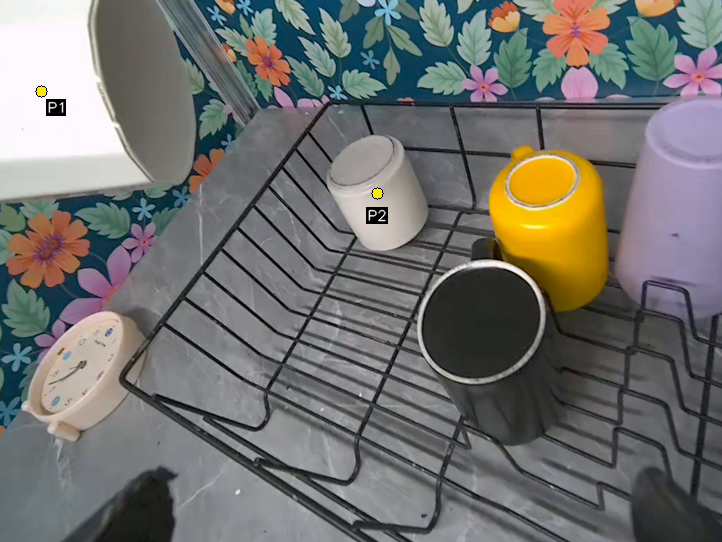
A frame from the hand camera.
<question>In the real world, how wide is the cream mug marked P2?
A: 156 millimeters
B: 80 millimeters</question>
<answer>B</answer>
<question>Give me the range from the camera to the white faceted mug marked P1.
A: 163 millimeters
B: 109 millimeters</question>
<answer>A</answer>
